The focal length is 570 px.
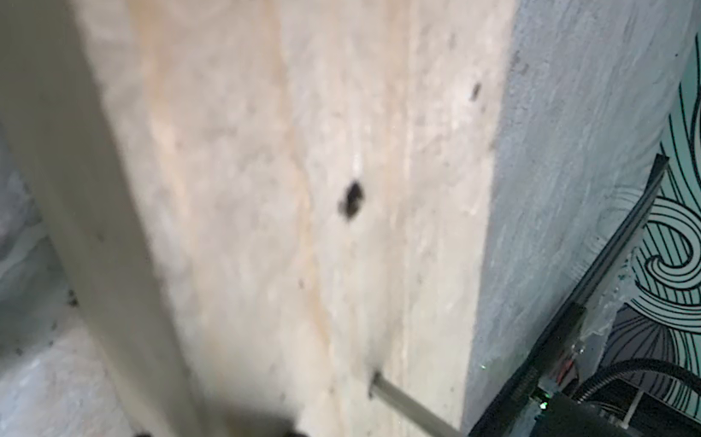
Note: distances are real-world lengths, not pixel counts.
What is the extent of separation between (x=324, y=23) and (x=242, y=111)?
0.046 ft

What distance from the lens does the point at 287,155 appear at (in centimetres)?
6.8

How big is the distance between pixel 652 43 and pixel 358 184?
15.05 inches

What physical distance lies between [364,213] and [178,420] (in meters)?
0.039

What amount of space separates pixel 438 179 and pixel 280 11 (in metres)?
0.054

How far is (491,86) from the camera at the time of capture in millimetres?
108

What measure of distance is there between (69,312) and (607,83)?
32.1 centimetres

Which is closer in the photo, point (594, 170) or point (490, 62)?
point (490, 62)

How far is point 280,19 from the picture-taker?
0.191ft

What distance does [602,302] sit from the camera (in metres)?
0.579

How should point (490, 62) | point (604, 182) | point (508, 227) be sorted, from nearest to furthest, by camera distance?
point (490, 62) → point (508, 227) → point (604, 182)

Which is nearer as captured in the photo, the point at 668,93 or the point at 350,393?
the point at 350,393

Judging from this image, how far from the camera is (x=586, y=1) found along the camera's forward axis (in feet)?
0.875

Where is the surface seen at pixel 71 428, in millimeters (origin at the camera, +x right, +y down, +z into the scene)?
(-56, 40, 113)

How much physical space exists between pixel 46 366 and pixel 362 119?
0.073 metres

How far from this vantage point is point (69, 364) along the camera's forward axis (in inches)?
4.18

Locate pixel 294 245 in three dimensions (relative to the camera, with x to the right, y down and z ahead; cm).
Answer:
(-0.8, 0.3, 7.7)

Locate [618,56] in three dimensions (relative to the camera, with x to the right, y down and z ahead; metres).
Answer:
(0.141, -0.085, 0.346)

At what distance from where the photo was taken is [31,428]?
0.105 m

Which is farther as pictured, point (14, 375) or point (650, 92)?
point (650, 92)

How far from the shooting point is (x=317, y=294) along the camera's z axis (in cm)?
8.7

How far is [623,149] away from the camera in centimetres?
45.7

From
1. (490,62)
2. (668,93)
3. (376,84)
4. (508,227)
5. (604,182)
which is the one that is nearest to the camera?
(376,84)
